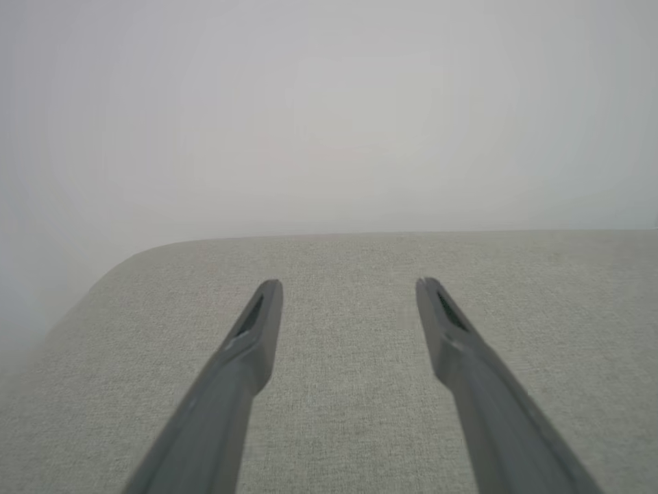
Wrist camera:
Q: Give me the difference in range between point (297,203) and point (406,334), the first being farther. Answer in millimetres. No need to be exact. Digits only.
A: 351
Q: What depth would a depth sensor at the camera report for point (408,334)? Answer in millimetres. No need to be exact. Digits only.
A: 293
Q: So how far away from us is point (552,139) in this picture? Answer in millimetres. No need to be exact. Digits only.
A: 588
